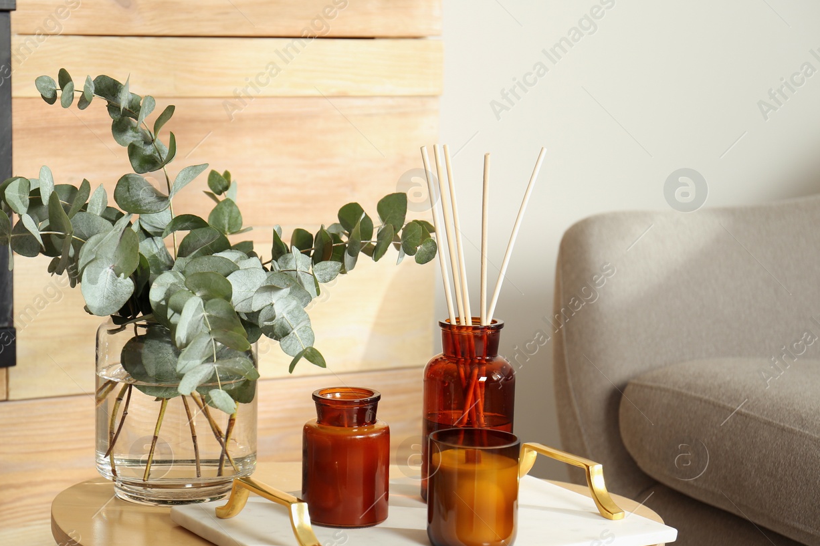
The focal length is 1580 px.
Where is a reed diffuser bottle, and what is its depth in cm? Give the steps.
Pixel: (467, 337)
Edge pixels: (425, 497), (448, 148)
Size in the image = √((448 - 425)² + (497 - 148)²) = 350 px
Actual size ≈ 27.3 cm
Distance from the camera = focal length × actual size / size in the image = 1580 × 27.3 / 350 = 123.2 cm
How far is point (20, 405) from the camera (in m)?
1.555
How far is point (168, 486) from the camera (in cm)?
126.0
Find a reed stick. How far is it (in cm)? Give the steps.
Pixel: (459, 238)
Edge pixels: (445, 144), (469, 326)
Size in the image = √((469 - 445)² + (326 - 144)²) = 184 px
Actual size ≈ 14.3 cm
Distance from the camera = focal length × actual size / size in the image = 1580 × 14.3 / 184 = 122.8 cm
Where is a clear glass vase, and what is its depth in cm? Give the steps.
Pixel: (164, 422)
Edge pixels: (97, 333), (222, 495)
Size in the image = √((222 - 97)² + (495 - 333)²) = 205 px
Actual size ≈ 16.3 cm
Distance from the camera = focal length × actual size / size in the image = 1580 × 16.3 / 205 = 125.6 cm
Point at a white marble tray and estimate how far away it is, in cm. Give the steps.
Pixel: (411, 544)
Edge pixels: (179, 523), (675, 531)
Size in the image = √((675 - 179)² + (531 - 523)²) = 496 px
Actual size ≈ 36.4 cm
Distance from the camera = focal length × actual size / size in the image = 1580 × 36.4 / 496 = 116.0 cm
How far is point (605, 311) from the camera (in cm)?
162.3
